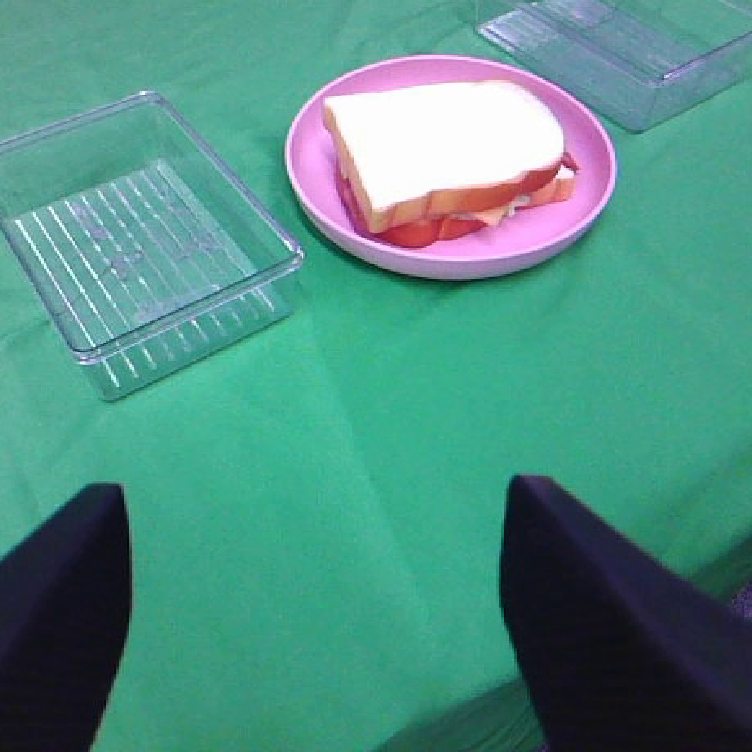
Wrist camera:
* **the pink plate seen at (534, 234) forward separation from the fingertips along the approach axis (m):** 0.39
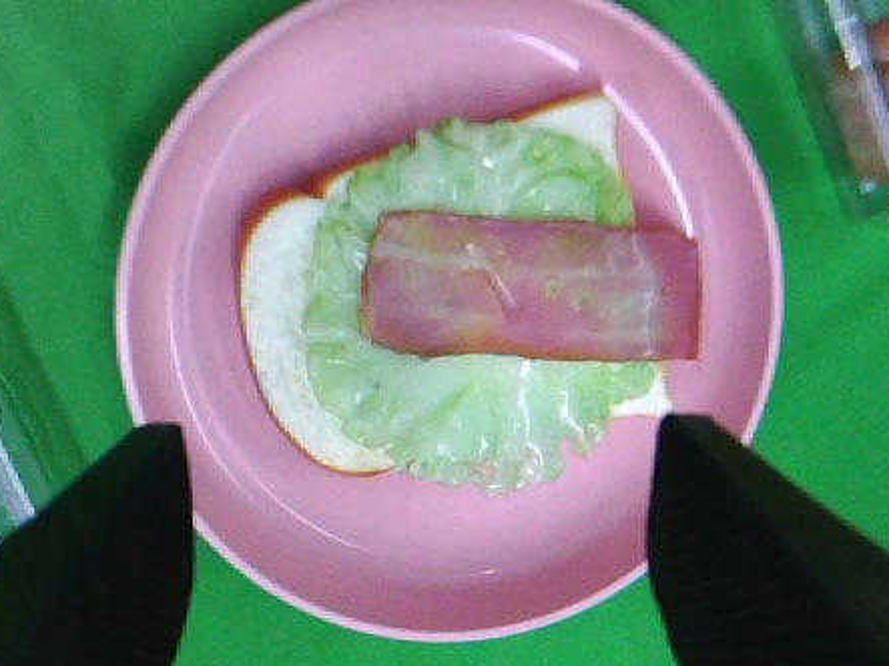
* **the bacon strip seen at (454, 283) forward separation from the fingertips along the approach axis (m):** 0.18
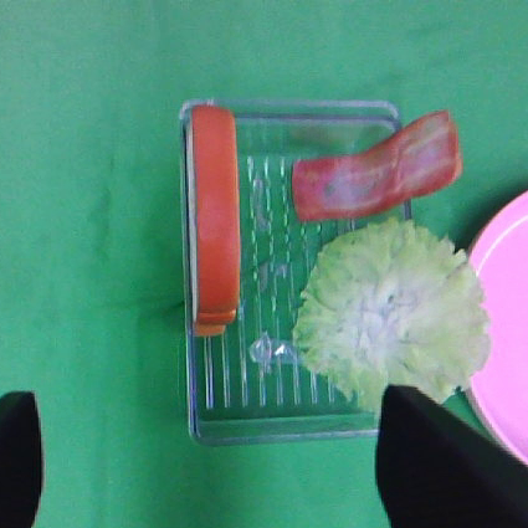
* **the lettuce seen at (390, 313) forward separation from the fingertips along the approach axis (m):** 0.22
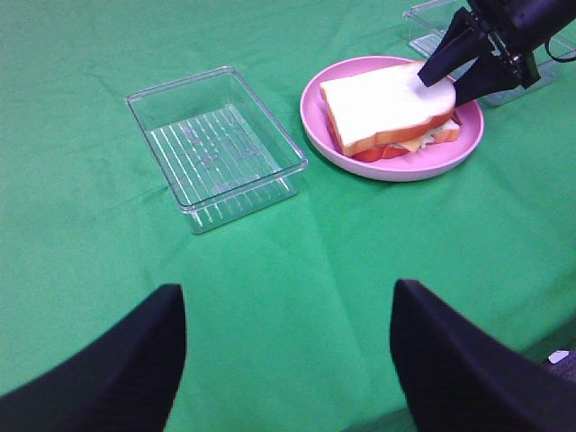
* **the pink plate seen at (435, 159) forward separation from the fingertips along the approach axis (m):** 0.38
